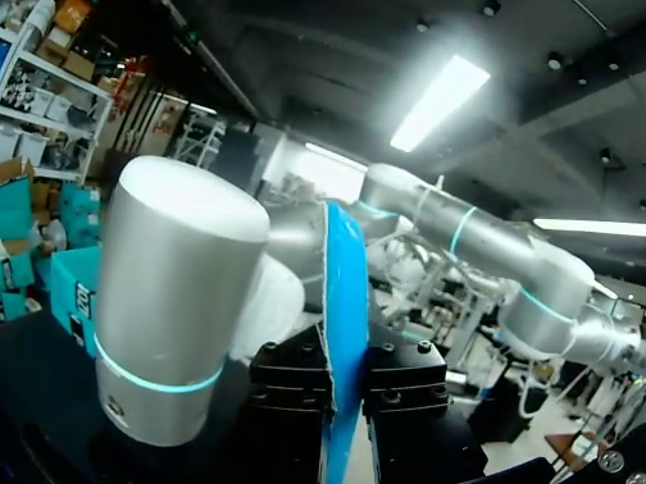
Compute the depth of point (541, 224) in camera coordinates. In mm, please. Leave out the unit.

3665

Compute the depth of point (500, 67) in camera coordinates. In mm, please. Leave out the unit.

1660

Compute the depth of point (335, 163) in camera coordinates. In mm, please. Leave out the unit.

4848

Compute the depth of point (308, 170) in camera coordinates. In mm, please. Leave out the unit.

4867

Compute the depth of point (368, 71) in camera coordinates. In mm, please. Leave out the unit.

2869

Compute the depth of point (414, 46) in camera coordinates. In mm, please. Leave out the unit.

2076

